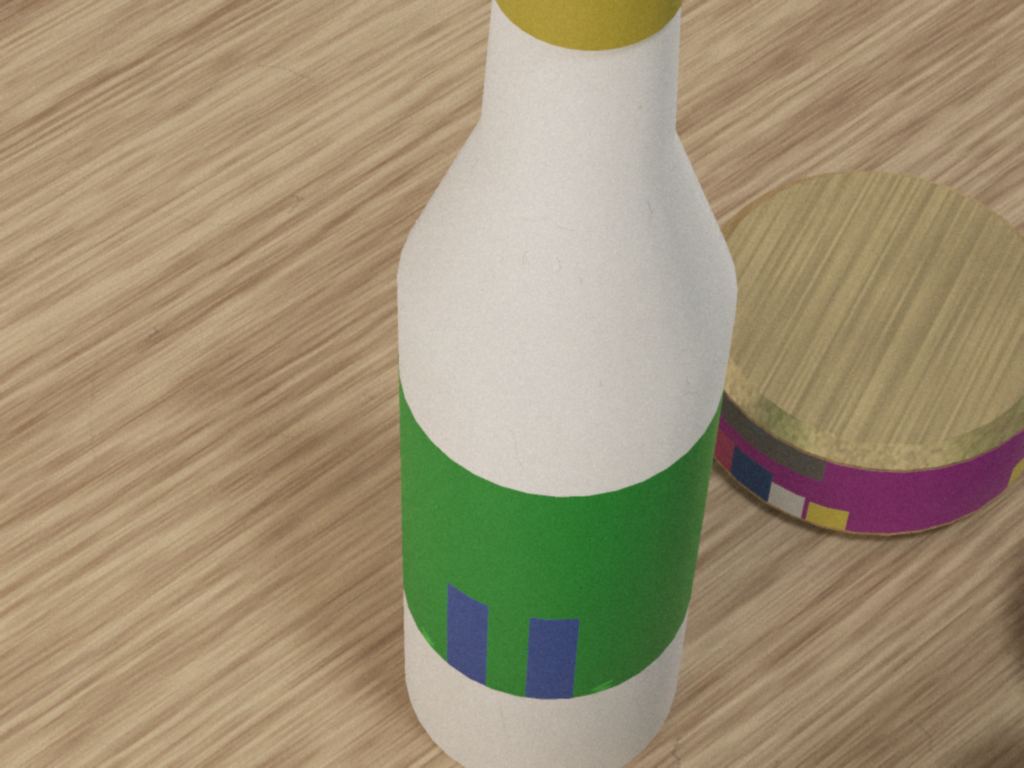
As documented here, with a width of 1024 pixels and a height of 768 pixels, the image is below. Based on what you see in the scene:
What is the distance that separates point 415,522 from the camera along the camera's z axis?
0.493 meters

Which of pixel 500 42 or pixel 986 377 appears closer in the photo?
pixel 500 42

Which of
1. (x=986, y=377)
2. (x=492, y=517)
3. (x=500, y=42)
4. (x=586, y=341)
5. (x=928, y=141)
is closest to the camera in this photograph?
(x=500, y=42)

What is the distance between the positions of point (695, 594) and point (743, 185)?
12.0 centimetres

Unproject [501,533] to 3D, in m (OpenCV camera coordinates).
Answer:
(-0.002, 0.027, 0.469)

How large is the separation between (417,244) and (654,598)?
3.74 inches

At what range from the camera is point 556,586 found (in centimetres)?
48.0

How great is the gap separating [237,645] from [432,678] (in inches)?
2.21

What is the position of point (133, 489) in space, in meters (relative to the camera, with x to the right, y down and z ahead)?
(-0.087, 0.024, 0.590)

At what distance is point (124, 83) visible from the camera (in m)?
0.661

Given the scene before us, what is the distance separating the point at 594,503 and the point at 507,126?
0.272 feet

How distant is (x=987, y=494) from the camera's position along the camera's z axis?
0.583 metres

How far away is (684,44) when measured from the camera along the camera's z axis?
674mm

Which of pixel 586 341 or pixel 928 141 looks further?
pixel 928 141

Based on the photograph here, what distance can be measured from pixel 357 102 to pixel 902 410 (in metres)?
0.175

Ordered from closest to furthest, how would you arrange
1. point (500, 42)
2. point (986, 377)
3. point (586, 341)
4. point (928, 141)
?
point (500, 42) < point (586, 341) < point (986, 377) < point (928, 141)

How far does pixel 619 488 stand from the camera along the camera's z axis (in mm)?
456

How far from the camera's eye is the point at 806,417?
564 mm

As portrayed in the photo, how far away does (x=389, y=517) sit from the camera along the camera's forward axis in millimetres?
587

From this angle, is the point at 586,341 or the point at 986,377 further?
the point at 986,377

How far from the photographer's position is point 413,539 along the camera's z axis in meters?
0.500

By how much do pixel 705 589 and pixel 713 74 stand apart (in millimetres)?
155

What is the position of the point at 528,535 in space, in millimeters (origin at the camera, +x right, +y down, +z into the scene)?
(3, 27, 467)
